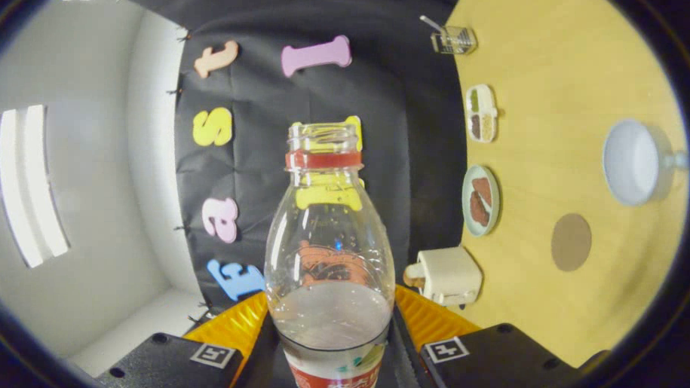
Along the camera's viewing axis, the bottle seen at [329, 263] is 0.096 m out.
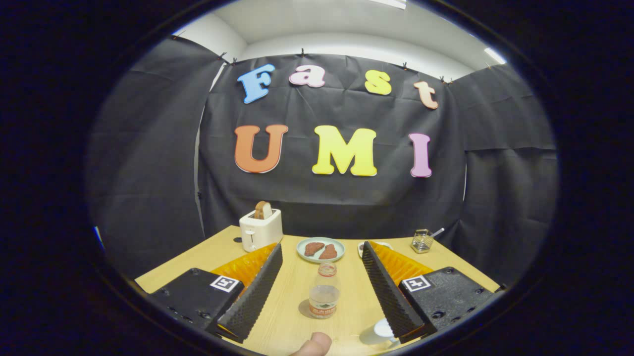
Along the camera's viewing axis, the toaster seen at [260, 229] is 0.515 m out.
